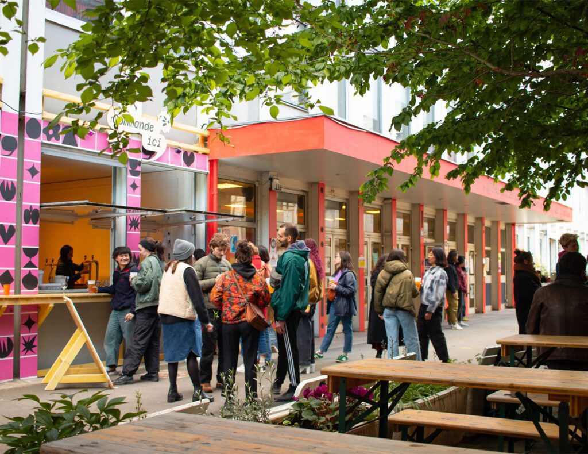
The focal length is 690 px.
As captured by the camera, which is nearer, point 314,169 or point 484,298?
point 314,169

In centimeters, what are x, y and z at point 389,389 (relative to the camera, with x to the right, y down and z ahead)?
(90, 153, 645)

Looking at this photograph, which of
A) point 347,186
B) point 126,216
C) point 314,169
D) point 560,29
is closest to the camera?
point 560,29

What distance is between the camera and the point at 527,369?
4.42 metres

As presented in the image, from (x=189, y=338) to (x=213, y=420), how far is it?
4490 millimetres

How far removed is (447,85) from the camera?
22.6 ft

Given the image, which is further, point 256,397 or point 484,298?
point 484,298

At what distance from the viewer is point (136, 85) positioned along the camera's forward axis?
4102 millimetres

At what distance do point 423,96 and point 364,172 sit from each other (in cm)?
745

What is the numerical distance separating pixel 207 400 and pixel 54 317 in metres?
5.44

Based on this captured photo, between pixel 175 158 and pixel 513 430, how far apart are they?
815cm

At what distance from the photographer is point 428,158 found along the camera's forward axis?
27.1 feet

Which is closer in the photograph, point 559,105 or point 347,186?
point 559,105

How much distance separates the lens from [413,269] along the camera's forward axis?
2069 cm

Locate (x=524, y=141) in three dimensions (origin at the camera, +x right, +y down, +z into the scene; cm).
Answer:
(260, -96, 773)

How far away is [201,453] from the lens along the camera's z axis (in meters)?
2.50

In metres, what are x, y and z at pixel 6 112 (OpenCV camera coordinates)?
(-3.74, -1.49, 8.91)

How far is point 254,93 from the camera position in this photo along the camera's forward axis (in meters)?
5.53

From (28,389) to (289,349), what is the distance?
335 centimetres

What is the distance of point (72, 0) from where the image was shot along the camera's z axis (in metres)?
3.74

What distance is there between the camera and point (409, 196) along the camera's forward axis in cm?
1895

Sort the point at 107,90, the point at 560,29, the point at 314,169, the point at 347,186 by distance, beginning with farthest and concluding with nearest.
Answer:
1. the point at 347,186
2. the point at 314,169
3. the point at 560,29
4. the point at 107,90

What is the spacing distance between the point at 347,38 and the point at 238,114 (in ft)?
20.9
